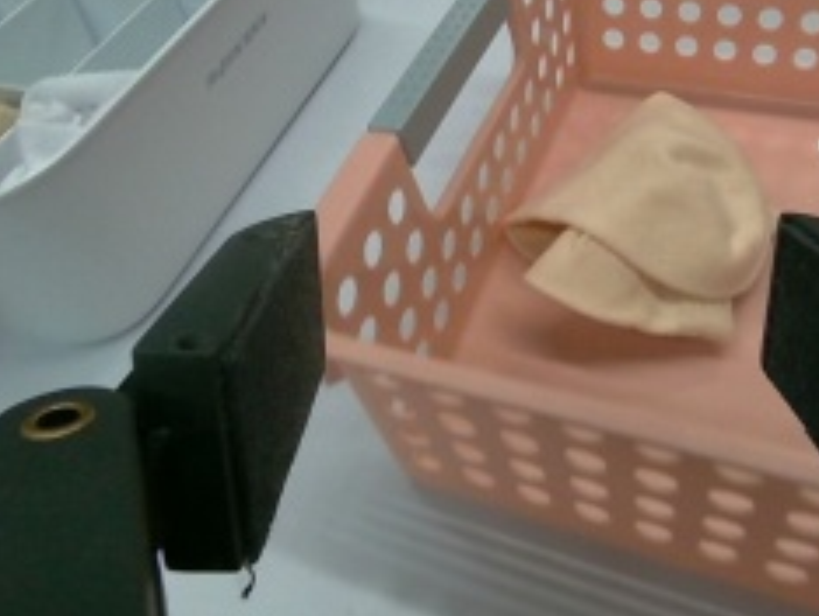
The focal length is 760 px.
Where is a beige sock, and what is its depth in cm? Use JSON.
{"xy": [652, 232], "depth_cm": 23.0}
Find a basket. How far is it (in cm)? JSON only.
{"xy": [446, 68], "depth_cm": 21.7}
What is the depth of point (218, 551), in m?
0.07
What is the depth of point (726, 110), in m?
0.31
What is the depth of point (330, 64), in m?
0.36
